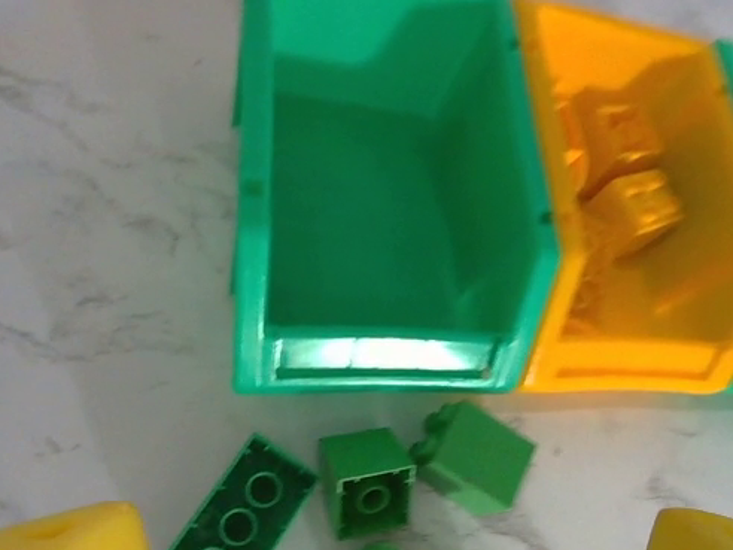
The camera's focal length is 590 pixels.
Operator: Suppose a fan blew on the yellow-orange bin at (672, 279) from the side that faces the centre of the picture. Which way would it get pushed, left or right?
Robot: Right
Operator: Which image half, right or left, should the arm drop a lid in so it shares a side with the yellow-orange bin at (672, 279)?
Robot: Right
